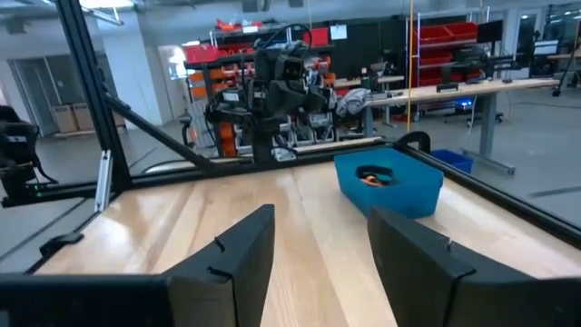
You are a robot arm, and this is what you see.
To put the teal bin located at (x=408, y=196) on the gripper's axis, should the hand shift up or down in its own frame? down
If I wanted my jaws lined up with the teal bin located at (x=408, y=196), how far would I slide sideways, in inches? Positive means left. -6.4
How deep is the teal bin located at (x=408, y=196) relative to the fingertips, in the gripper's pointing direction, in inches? 11.7
